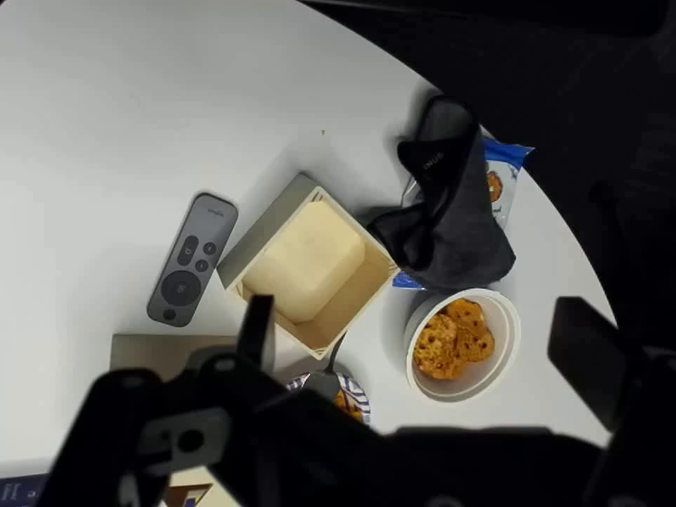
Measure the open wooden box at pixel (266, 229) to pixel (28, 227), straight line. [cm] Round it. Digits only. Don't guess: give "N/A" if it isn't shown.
22
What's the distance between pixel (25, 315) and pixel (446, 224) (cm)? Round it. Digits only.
43
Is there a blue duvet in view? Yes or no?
no
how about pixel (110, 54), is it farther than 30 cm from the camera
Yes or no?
yes
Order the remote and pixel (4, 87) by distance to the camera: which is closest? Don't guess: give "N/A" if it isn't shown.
pixel (4, 87)
